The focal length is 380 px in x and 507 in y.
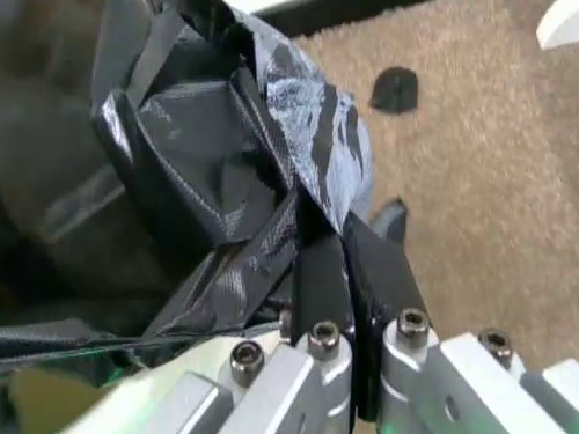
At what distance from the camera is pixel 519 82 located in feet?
1.522

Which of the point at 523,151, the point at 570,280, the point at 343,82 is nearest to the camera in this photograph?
the point at 570,280

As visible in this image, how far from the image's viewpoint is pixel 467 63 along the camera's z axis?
49.6 cm

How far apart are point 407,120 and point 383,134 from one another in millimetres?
33

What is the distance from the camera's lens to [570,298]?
14.09 inches

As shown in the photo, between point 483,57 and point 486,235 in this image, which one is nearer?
point 486,235

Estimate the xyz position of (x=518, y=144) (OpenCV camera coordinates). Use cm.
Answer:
(26.9, -6.4, 43.5)

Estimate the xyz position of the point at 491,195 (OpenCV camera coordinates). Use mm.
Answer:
(230, -19, 421)

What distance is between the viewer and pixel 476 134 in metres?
0.455

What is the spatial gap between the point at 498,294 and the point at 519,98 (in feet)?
0.646

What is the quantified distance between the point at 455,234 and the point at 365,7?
297 millimetres

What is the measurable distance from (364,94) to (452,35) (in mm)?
136

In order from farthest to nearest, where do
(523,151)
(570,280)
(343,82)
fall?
(343,82) → (523,151) → (570,280)

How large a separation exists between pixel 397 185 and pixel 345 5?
0.237 meters

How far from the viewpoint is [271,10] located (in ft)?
1.881

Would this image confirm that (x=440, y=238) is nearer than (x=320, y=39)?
Yes

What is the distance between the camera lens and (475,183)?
1.419ft

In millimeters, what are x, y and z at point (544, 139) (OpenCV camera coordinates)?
(296, -67, 427)

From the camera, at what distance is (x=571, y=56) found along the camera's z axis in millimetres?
457

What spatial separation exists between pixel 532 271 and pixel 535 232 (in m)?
0.035

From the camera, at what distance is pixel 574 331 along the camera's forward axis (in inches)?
13.60

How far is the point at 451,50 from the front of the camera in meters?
0.511

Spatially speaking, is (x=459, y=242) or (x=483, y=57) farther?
(x=483, y=57)
